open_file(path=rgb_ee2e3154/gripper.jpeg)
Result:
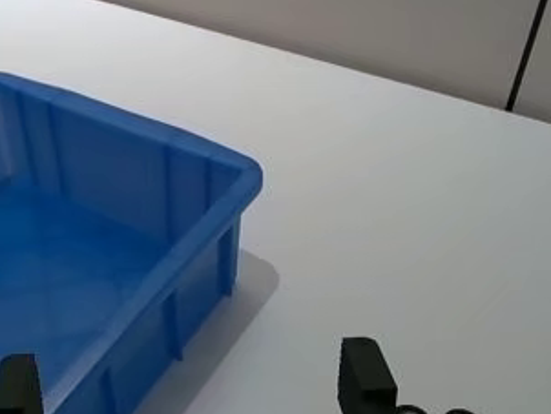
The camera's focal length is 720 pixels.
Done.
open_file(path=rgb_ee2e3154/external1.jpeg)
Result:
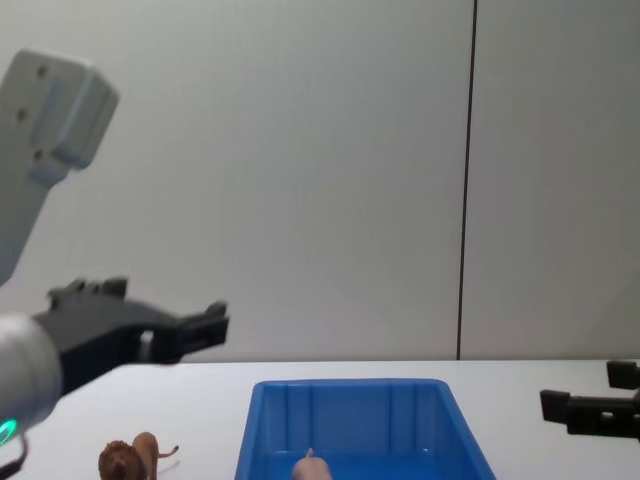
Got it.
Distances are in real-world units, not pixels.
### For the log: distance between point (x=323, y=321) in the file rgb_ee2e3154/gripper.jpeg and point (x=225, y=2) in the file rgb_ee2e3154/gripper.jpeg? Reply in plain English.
Around 30.8 cm.

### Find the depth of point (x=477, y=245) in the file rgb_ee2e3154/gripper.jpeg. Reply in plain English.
Somewhere near 41.0 cm.

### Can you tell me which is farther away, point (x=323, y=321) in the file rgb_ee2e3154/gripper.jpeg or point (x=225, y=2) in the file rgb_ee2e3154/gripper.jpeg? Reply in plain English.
Point (x=225, y=2) in the file rgb_ee2e3154/gripper.jpeg is the more distant one.

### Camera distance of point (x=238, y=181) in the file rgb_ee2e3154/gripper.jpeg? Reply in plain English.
Looks like 32.4 cm.

